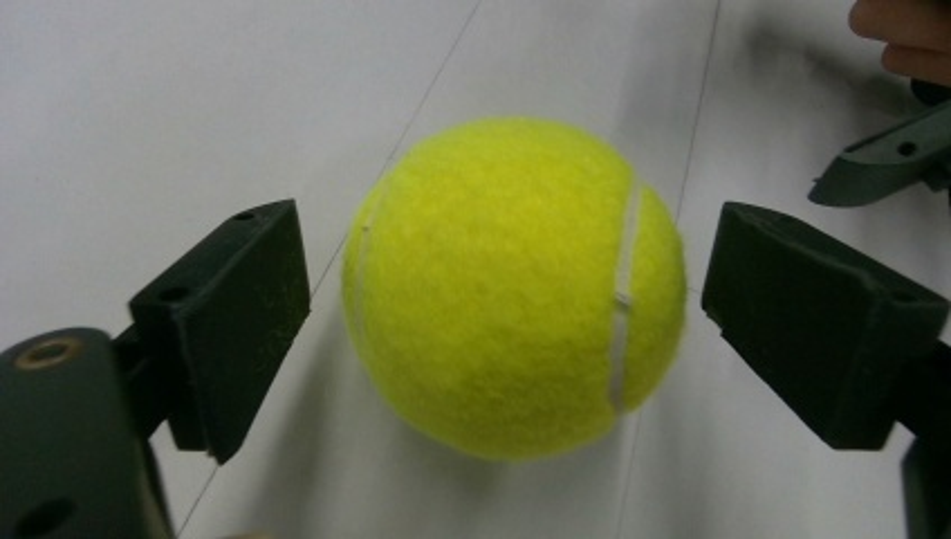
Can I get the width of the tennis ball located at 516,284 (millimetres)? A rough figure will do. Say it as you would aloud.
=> Fifty-seven millimetres.
